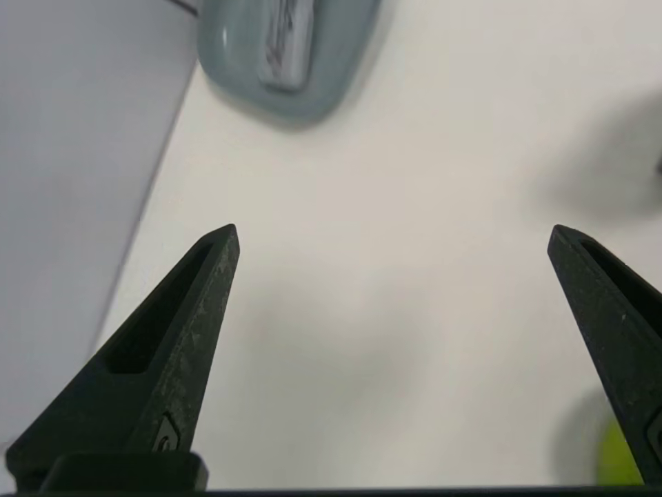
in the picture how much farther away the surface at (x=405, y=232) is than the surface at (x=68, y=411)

0.238 m.

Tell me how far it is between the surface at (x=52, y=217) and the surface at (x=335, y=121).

0.224 m.

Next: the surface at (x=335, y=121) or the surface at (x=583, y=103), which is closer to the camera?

The surface at (x=583, y=103).

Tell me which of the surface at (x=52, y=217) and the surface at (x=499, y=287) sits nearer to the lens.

The surface at (x=499, y=287).

